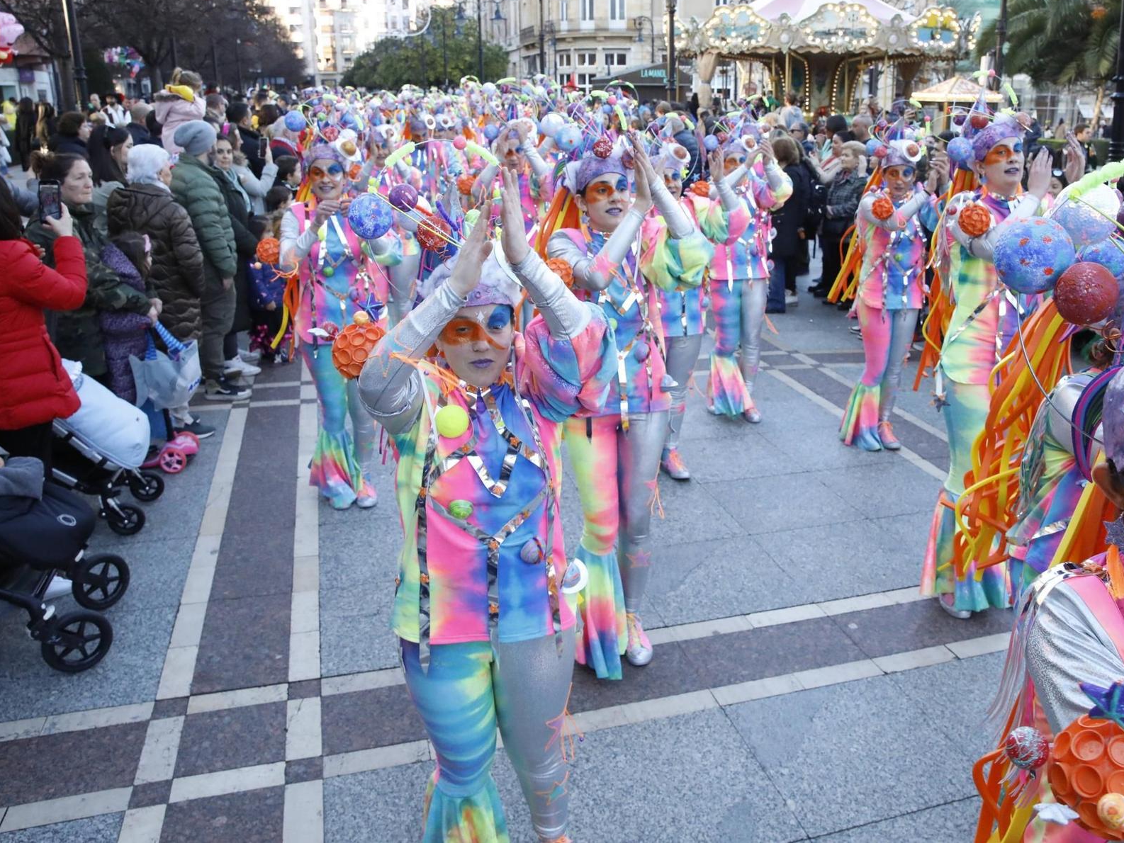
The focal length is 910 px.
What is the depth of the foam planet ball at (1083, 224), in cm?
231.2
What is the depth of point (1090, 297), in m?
1.94
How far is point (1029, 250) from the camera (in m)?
2.17
